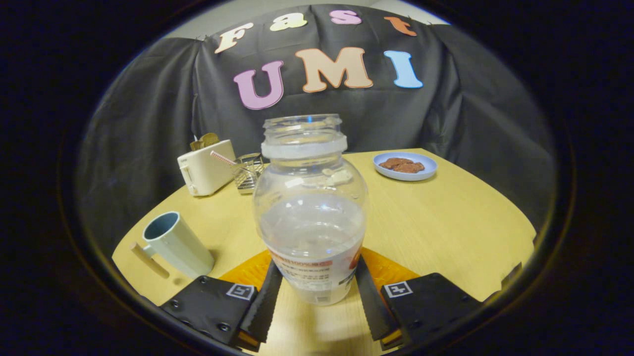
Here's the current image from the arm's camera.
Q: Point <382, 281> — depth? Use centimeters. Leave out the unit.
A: 8.0
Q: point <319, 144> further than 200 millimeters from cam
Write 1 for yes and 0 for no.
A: 0
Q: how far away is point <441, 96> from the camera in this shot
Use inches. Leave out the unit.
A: 20.2
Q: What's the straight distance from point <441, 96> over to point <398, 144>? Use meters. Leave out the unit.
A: 0.403
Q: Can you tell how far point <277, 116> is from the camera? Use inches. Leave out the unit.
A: 29.4
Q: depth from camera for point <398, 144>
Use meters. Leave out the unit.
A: 0.695
